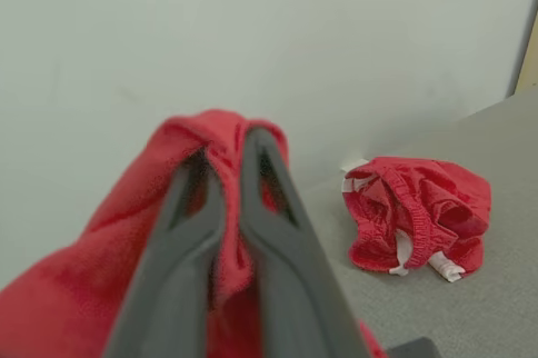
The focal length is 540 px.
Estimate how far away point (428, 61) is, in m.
1.280
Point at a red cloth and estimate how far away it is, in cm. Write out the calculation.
Location: (422, 196)
Edge pixels: (350, 214), (488, 215)
Size in the image = √((488 − 350)² + (215 − 214)²) = 138 px
Actual size ≈ 14.1 cm
Depth = focal length × actual size ÷ size in the image = 540 × 14.1 ÷ 138 = 55.2 cm
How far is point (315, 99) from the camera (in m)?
1.032
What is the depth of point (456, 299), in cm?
53.0
